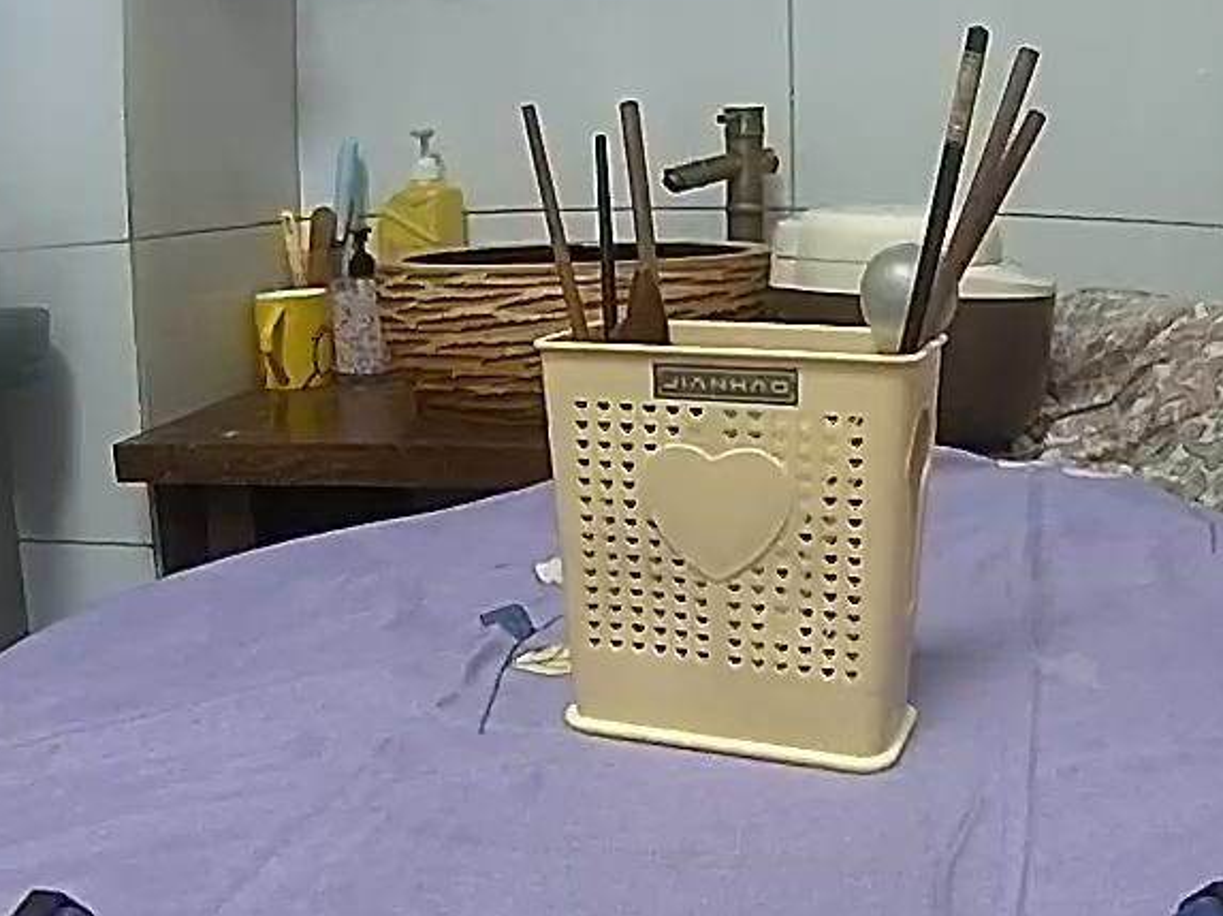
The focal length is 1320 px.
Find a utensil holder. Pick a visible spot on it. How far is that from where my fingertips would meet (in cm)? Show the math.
Where the fingertips would meet: pixel (646, 885), depth ~ 12.9 cm
Utensil holder: pixel (743, 470), depth ~ 46.0 cm
Ahead = object depth - fingertip depth = 46.0 - 12.9 = 33.1 cm
Right of the fingertips ~ 3.7 cm
Down from the fingertips ~ -5.5 cm
Distance = sqrt(ahead**2 + right**2 + down**2) = sqrt(33.1**2 + 3.7**2 + (-5.5)**2) = 33.8 cm
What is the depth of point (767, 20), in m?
1.403
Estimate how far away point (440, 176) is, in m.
1.463
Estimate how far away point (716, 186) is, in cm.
143.7
